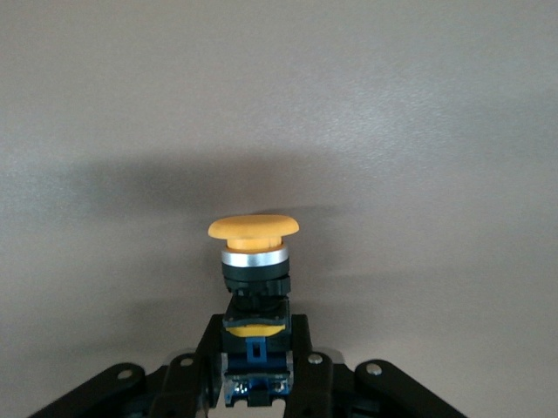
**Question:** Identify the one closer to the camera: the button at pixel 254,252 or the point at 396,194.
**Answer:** the button at pixel 254,252

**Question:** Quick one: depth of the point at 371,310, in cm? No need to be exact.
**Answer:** 18 cm

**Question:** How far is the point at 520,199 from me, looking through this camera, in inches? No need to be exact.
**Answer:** 7 in

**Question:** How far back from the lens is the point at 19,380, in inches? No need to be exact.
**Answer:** 7 in

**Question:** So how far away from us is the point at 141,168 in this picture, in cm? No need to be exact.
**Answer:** 17 cm

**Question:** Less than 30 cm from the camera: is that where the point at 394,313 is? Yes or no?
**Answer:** yes

